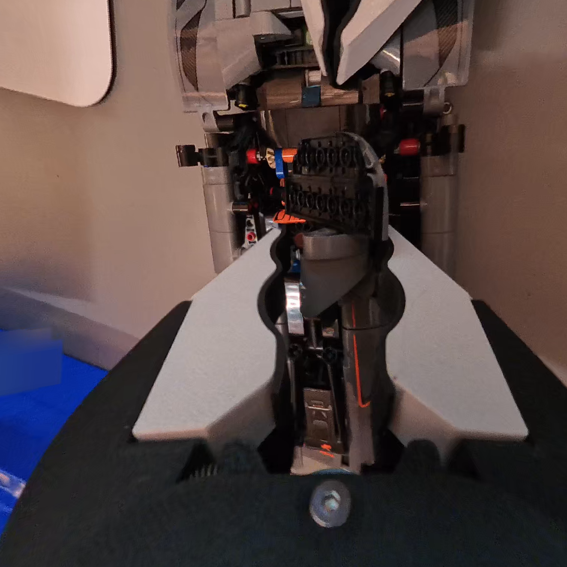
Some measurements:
Checking: how far is the spot at column 225, row 412 from the spot at column 426, row 321?
a) 426 mm
b) 50 mm
c) 209 mm
d) 102 mm
b) 50 mm
Checking: how far is the spot at column 536, row 85 from the spot at column 18, row 421?
a) 3491 mm
b) 808 mm
c) 1679 mm
d) 388 mm
d) 388 mm
What's the spatial distance between the spot at column 559, row 236 and the spot at column 364, row 284?
a) 222 mm
b) 66 mm
c) 121 mm
c) 121 mm
How much distance separates the camera from the spot at column 225, row 412?
a) 42 mm
b) 69 mm
b) 69 mm
which one closer to camera, the spot at column 559, row 236 or the spot at column 364, row 284?
a) the spot at column 559, row 236
b) the spot at column 364, row 284
b) the spot at column 364, row 284
Distance from camera: which is greater, the spot at column 536, row 85 or the spot at column 426, row 321?
a) the spot at column 536, row 85
b) the spot at column 426, row 321
a) the spot at column 536, row 85
